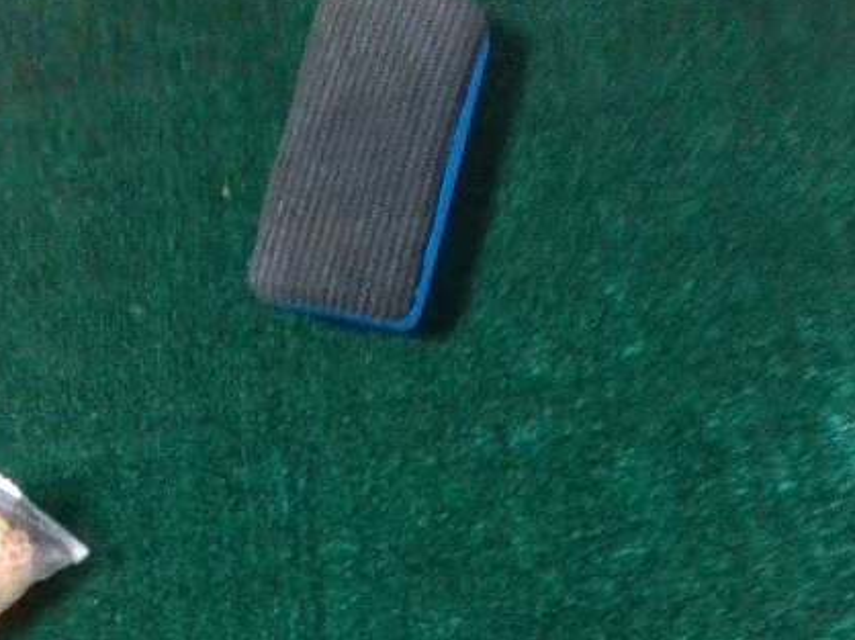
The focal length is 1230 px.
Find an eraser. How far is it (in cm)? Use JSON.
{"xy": [395, 58], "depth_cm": 39.7}
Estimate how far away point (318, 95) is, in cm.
39.7
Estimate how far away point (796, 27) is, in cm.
41.2
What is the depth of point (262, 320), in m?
0.414
